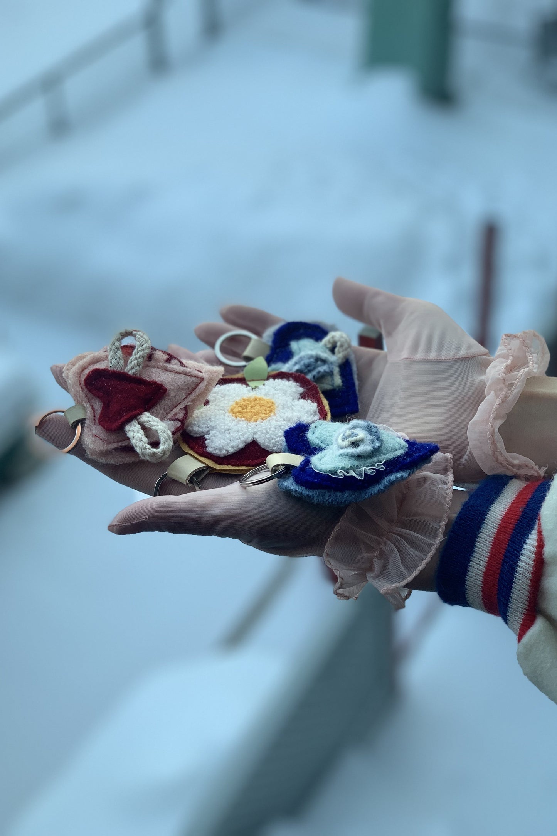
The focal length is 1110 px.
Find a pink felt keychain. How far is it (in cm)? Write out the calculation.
Pixel: (135, 397)
Opposite edges: (75, 402), (217, 380)
Size in pixels = sqrt((217 - 75)^2 + (402 - 380)^2) = 144 px
Actual size: about 7.2 cm
Distance from the camera = focal length * actual size / size in pixels = 1110 * 7.2 / 144 = 55.5 cm
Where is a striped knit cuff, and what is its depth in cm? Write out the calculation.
Pixel: (497, 551)
Opposite edges: (487, 611), (509, 477)
Size in pixels = sqrt((509 - 487)^2 + (611 - 477)^2) = 136 px
Actual size: about 6.3 cm
Distance from the camera = focal length * actual size / size in pixels = 1110 * 6.3 / 136 = 51.4 cm
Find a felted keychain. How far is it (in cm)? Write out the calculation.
Pixel: (342, 461)
Opposite edges: (241, 480), (438, 450)
Size in pixels = sqrt((438 - 241)^2 + (480 - 450)^2) = 199 px
Actual size: about 9.2 cm
Distance from the camera = focal length * actual size / size in pixels = 1110 * 9.2 / 199 = 51.3 cm
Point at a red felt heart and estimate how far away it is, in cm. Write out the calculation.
Pixel: (122, 395)
Opposite edges: (88, 391), (159, 400)
Size in pixels = sqrt((159 - 88)^2 + (400 - 391)^2) = 72 px
Actual size: about 3.6 cm
Distance from the camera = focal length * actual size / size in pixels = 1110 * 3.6 / 72 = 55.5 cm
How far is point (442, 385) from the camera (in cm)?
59.4
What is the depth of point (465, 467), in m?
0.575
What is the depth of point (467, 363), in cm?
59.7
